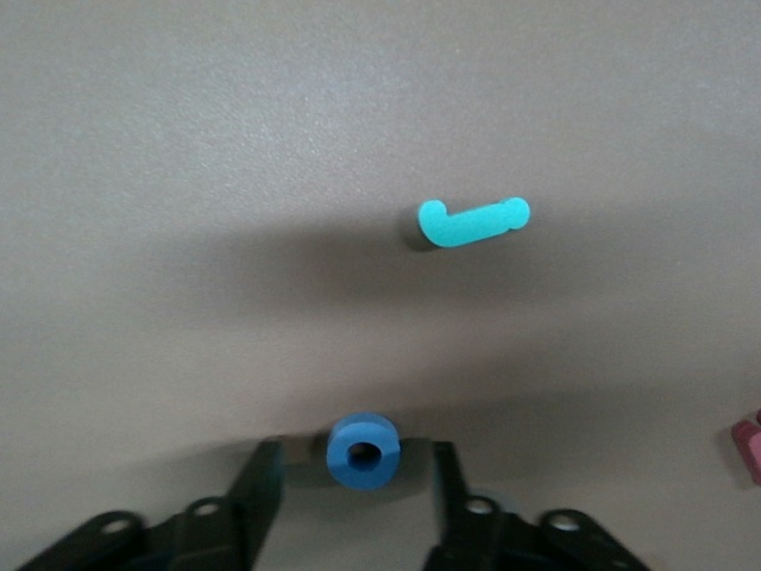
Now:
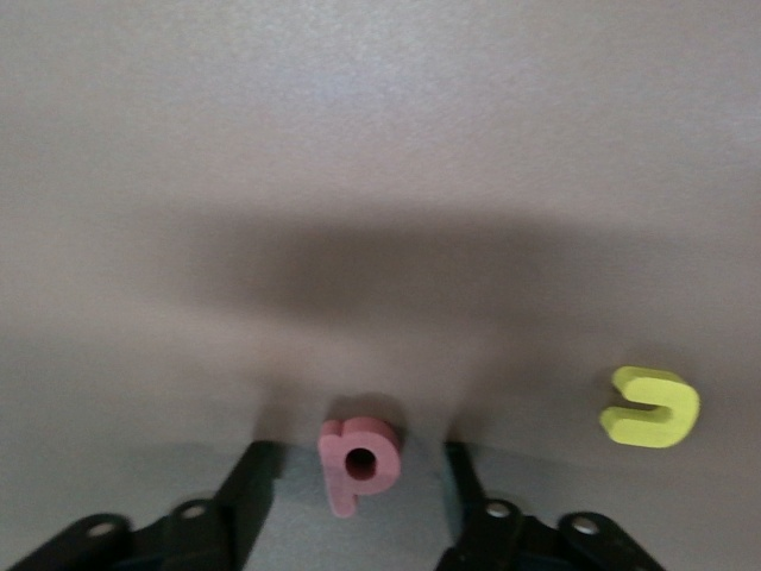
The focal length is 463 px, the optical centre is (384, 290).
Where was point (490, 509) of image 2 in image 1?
on the gripper
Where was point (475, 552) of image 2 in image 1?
on the gripper
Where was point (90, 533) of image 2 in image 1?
on the gripper
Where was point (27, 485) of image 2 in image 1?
out of view
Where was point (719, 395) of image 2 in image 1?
out of view
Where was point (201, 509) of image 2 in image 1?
on the gripper
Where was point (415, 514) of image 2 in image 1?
out of view
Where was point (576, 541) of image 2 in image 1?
on the gripper
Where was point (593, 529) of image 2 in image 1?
on the gripper
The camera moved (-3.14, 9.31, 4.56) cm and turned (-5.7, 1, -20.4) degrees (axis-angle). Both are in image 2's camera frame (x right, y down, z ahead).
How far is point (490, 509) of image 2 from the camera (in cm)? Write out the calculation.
Match in image 1: it moves with the camera, so can't triangulate
Depth by eye ≈ 11.2 cm
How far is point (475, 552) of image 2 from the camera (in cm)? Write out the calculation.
Match in image 1: it moves with the camera, so can't triangulate
Depth by eye ≈ 9.1 cm
